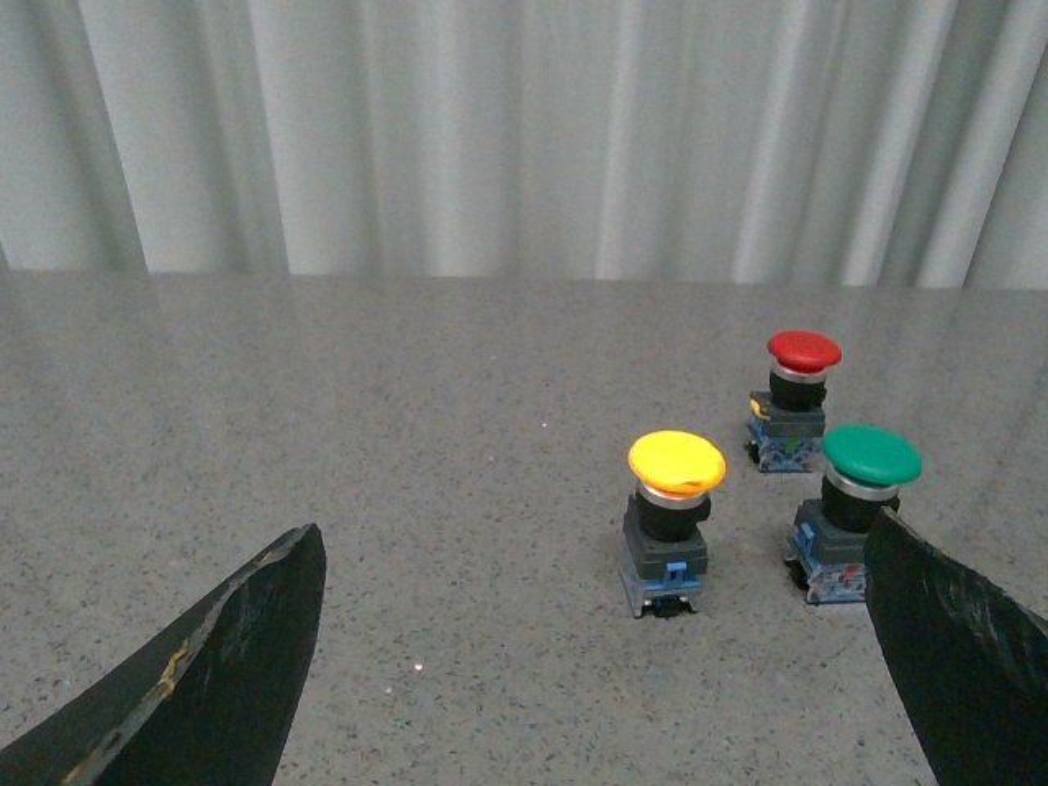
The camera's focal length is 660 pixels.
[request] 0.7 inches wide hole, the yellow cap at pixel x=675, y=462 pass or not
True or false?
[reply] false
